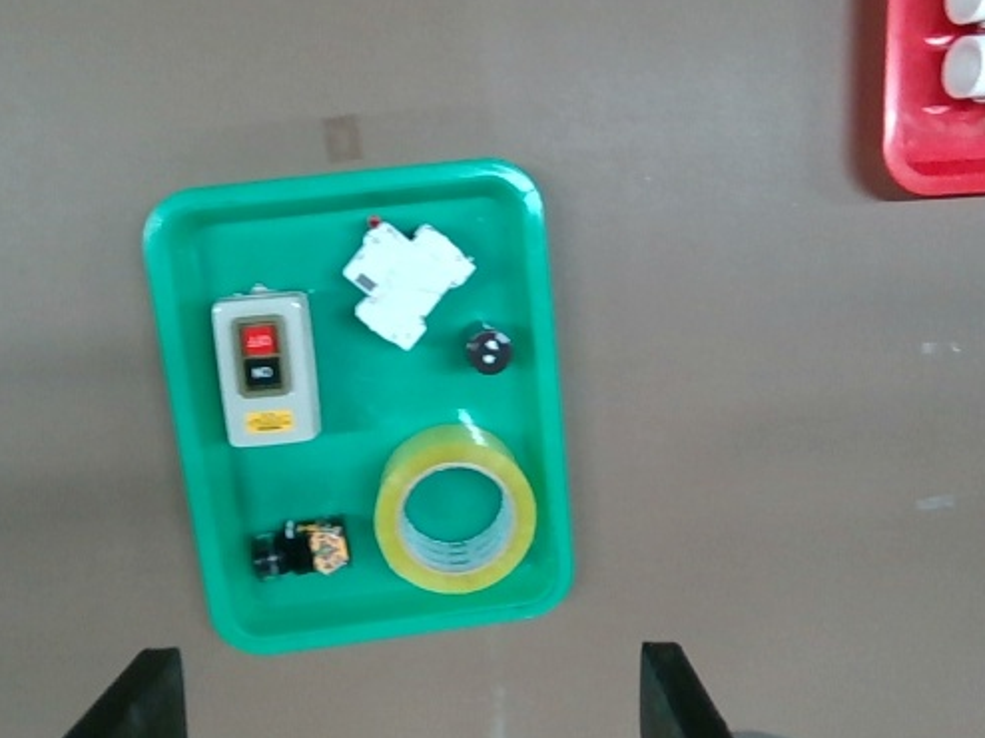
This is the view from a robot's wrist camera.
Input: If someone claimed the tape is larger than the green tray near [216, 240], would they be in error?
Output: Yes
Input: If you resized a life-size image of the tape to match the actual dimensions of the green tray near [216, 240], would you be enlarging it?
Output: Yes
